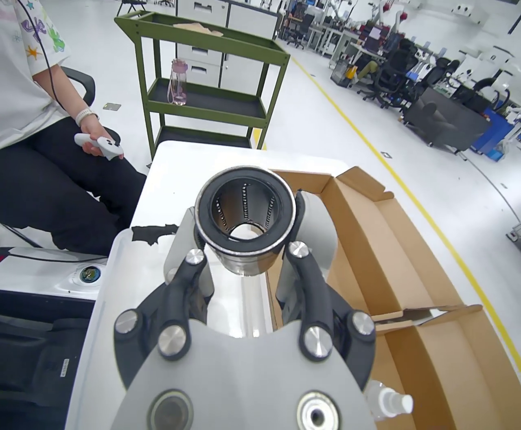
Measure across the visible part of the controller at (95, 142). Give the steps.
Actual span: about 12.5 cm
Edges: (77, 133), (120, 154)
Span in pixels = sqrt((120 - 77)^2 + (154 - 133)^2) = 48 px
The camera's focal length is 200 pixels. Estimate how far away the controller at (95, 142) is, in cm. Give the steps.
Depth = focal length * actual span / span in pixels = 200 * 12.5 / 48 = 52.1 cm
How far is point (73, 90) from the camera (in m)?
0.53
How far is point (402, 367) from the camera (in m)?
0.28
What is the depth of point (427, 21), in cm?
381.9
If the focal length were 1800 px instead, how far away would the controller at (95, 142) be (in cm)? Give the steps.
Depth = focal length * actual span / span in pixels = 1800 * 12.5 / 48 = 468.8 cm
